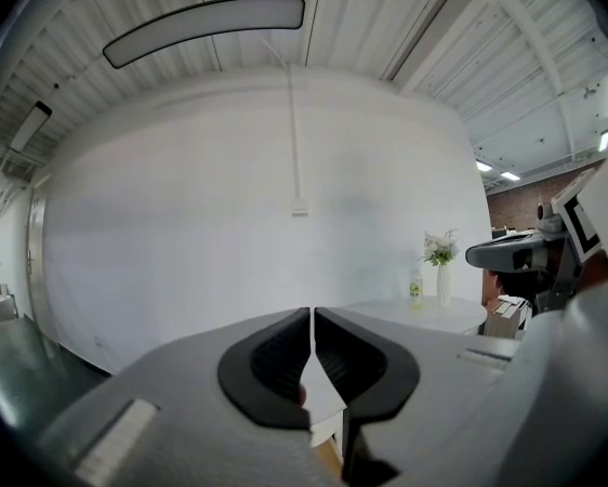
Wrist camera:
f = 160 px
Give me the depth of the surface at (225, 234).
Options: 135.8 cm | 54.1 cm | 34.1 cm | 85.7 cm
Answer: 85.7 cm
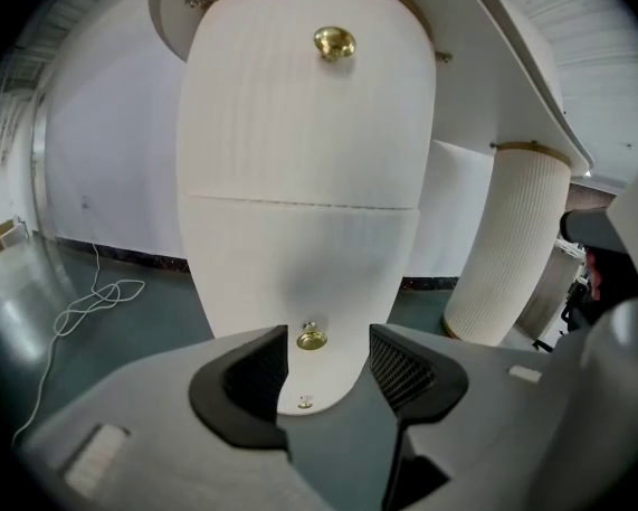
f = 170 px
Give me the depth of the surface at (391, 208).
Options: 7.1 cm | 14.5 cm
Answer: 14.5 cm
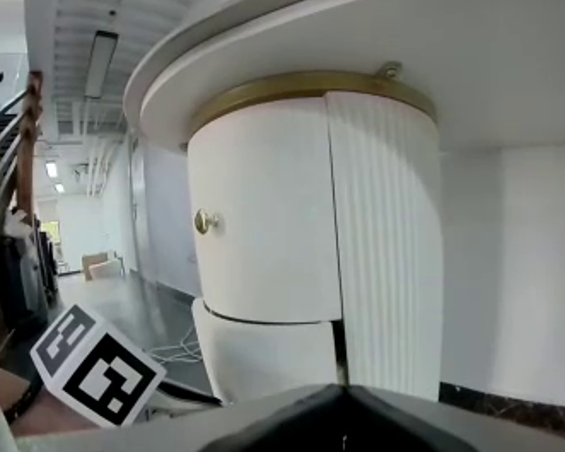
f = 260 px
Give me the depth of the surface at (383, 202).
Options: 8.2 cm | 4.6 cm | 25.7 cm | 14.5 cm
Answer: 25.7 cm
